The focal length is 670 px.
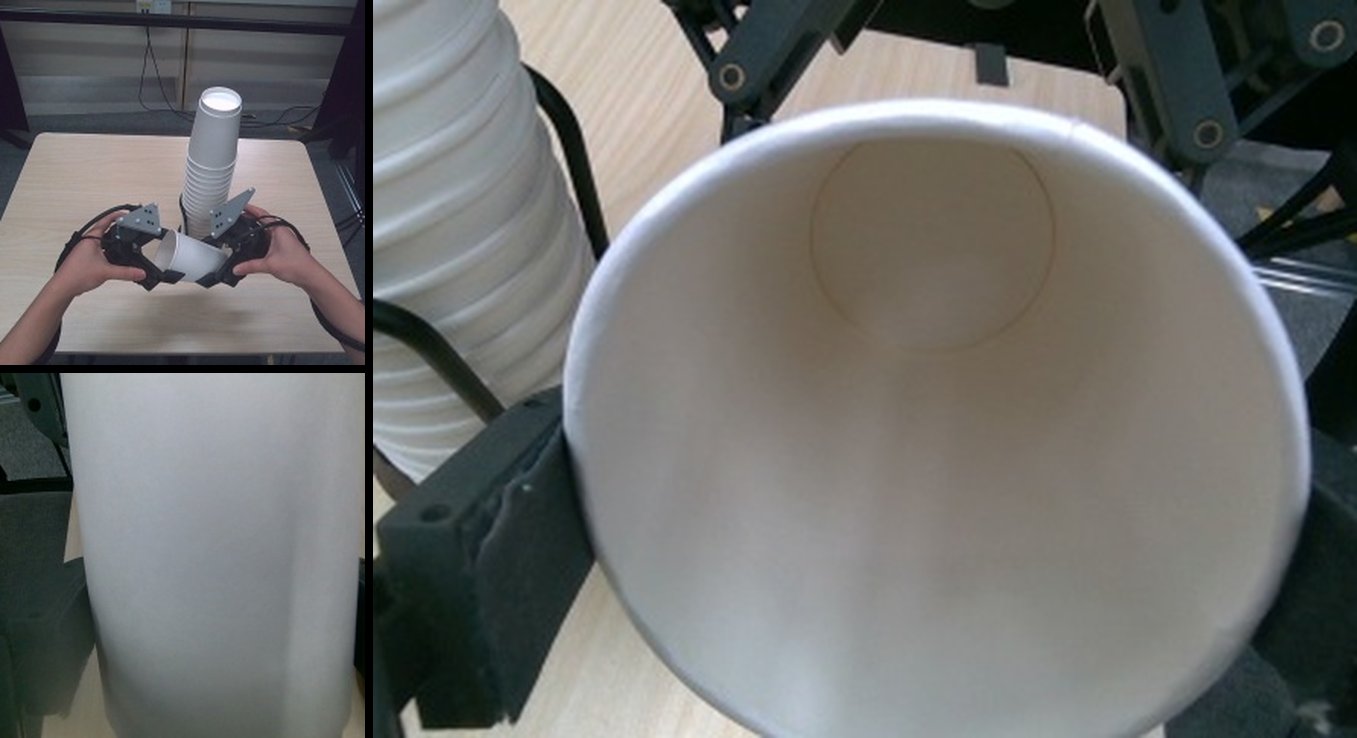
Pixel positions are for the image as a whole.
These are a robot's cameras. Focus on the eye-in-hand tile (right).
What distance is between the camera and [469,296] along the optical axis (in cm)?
14.8

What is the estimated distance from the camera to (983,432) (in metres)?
0.130

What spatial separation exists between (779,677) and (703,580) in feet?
0.056

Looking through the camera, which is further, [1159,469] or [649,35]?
[649,35]

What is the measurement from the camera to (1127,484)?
0.316 ft

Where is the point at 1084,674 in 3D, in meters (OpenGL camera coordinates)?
(0.029, -0.040, -0.090)

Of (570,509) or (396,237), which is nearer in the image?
(570,509)

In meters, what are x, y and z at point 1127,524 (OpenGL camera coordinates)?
(0.036, -0.022, -0.095)

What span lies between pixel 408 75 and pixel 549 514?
0.094m

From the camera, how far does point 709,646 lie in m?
0.088

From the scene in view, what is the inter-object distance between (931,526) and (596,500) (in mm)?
60

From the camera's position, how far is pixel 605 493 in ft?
0.264

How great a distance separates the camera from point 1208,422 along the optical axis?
0.080 m

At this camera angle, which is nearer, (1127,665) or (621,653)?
(1127,665)

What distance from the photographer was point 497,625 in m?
0.062

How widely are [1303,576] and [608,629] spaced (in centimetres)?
20.6

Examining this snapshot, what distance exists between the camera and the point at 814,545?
0.108m

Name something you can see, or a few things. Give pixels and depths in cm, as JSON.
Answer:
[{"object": "cup", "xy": [934, 429], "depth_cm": 13.5}]
